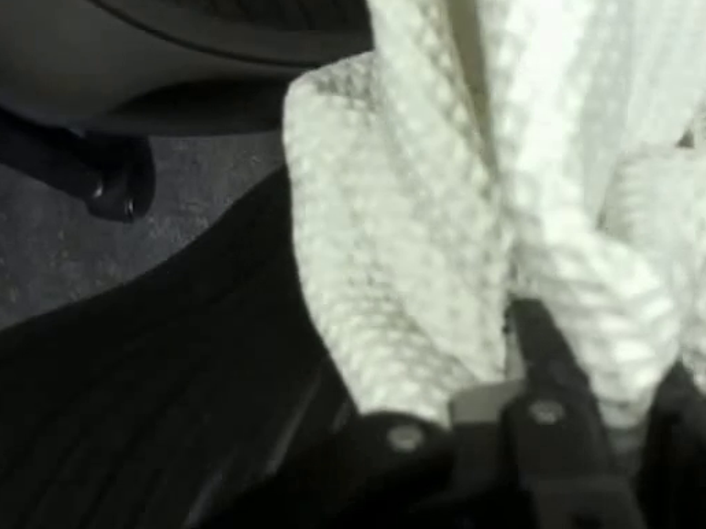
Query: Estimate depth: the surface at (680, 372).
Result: 14.1 centimetres
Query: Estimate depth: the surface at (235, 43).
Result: 36.7 centimetres
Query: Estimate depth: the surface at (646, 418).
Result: 13.9 centimetres
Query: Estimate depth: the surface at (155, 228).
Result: 91.2 centimetres
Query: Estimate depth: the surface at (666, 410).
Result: 13.4 centimetres
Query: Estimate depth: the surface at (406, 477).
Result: 11.4 centimetres
